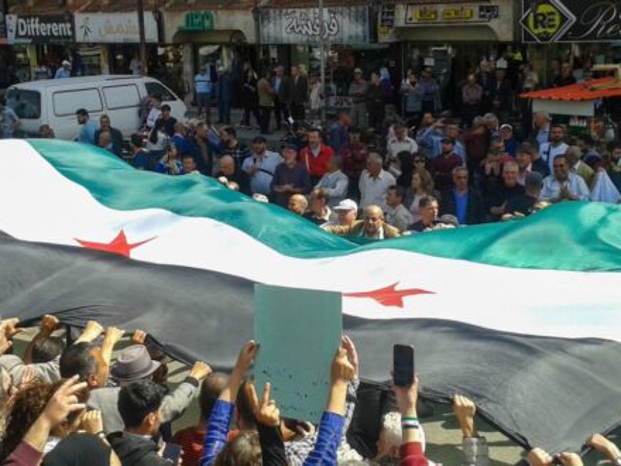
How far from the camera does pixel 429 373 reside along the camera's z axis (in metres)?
5.07

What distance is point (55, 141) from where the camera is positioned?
34.1 feet

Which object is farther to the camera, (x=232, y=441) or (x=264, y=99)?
(x=264, y=99)

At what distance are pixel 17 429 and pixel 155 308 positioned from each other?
2.21 meters

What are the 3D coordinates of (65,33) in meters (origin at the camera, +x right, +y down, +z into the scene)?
(-6.59, -5.37, 31.16)

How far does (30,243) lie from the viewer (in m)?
7.84

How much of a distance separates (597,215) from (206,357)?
267 cm

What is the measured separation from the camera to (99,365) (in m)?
5.68

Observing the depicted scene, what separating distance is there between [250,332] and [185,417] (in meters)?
2.75

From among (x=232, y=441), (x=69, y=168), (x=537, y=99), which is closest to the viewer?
(x=232, y=441)

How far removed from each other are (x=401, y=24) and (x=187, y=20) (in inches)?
270

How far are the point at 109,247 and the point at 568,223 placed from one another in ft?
9.69

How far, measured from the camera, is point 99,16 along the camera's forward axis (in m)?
29.7

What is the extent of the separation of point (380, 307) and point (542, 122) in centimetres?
856

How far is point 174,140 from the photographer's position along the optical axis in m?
14.9

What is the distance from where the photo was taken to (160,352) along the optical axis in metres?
6.90

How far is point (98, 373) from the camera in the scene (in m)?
5.68

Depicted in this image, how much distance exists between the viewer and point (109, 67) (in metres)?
30.9

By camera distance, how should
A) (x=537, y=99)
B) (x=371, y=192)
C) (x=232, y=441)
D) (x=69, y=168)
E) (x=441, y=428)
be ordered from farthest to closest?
1. (x=537, y=99)
2. (x=371, y=192)
3. (x=69, y=168)
4. (x=441, y=428)
5. (x=232, y=441)

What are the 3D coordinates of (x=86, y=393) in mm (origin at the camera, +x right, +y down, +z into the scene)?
(-954, 683, 4936)

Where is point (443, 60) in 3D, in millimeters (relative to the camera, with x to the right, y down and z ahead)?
(2647, -3432, 23058)

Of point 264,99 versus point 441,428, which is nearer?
point 441,428
